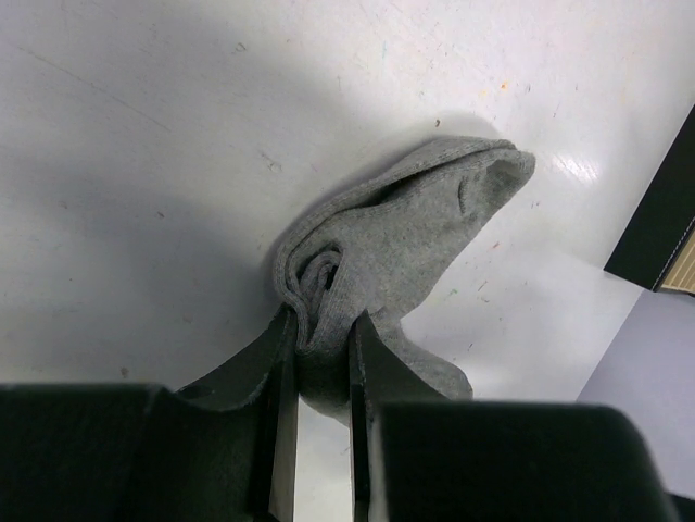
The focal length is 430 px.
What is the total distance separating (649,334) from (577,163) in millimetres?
501

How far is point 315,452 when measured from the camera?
8.62 inches

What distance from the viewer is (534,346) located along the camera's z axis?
379 millimetres

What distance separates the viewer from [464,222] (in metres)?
0.188

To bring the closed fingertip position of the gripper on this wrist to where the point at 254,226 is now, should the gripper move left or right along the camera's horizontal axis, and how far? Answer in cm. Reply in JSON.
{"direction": "left", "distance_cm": 2.3}

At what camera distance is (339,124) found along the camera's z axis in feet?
0.456

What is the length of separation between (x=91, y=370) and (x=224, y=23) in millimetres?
101

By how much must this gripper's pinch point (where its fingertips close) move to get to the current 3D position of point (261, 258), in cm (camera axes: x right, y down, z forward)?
(-2.2, -2.0, -0.7)

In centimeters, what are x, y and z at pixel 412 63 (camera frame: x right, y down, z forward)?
(2.3, -7.0, 14.7)

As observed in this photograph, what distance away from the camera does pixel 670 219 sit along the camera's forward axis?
0.379 m

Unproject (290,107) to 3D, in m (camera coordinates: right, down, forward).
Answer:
(-0.016, -0.046, 0.125)

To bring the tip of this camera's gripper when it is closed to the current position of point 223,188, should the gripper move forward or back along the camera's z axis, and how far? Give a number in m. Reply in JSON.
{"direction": "back", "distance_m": 0.027}

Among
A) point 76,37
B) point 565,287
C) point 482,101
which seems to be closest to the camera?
point 76,37

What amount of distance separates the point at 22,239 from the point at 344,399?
0.319 feet

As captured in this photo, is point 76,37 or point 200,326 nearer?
point 76,37

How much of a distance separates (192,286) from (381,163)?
0.080 metres

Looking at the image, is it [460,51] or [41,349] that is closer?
[41,349]

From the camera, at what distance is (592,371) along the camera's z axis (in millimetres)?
615

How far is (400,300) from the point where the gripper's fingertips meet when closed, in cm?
4.5

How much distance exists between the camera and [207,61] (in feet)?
0.345

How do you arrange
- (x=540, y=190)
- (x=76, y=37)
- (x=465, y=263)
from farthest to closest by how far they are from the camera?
(x=540, y=190), (x=465, y=263), (x=76, y=37)

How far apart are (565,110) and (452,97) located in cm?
10.1

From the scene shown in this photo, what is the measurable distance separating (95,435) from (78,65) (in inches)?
3.45

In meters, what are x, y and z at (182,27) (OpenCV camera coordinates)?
(-0.038, -0.055, 0.098)

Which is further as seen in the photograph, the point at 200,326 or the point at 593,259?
the point at 593,259

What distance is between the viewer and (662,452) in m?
0.601

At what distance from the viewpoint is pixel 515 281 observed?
287 millimetres
